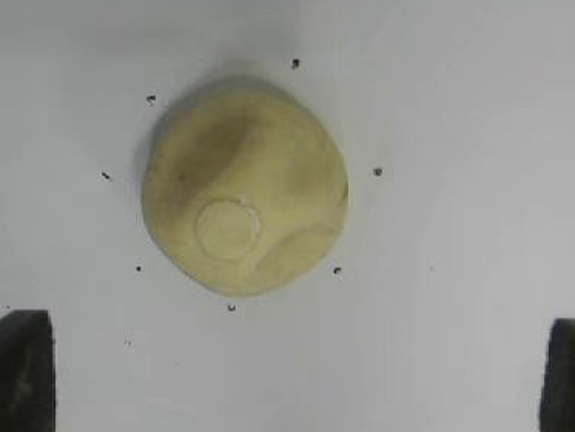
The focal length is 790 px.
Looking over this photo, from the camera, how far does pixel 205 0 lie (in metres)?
0.24

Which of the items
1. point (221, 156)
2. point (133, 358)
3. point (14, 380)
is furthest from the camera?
point (133, 358)

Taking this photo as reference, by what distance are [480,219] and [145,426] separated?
0.13 meters

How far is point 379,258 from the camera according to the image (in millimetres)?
264

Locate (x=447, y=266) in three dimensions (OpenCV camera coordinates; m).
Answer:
(0.053, 0.017, 0.264)

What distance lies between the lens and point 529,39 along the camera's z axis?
0.25m

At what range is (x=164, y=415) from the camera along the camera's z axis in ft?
0.92

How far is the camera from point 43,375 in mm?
118

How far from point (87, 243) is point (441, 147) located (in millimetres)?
121

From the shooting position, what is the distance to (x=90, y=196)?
261 mm

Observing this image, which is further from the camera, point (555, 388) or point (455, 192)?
point (455, 192)

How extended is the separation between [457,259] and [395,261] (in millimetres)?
20

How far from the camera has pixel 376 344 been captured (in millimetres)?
272

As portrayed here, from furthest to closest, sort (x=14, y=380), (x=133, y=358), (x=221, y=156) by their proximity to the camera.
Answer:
1. (x=133, y=358)
2. (x=221, y=156)
3. (x=14, y=380)

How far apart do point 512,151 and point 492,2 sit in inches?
1.90

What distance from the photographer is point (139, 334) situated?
0.892 feet

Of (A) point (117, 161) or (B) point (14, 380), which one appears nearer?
(B) point (14, 380)

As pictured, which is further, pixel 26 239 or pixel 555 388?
pixel 26 239

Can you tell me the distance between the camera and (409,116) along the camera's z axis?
0.25 meters

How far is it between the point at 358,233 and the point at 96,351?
97mm

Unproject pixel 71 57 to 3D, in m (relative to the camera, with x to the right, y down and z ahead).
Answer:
(-0.069, -0.050, 0.250)

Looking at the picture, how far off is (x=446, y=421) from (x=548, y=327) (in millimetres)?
48

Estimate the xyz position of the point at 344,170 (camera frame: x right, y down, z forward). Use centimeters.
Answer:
(1.8, -1.5, 25.3)
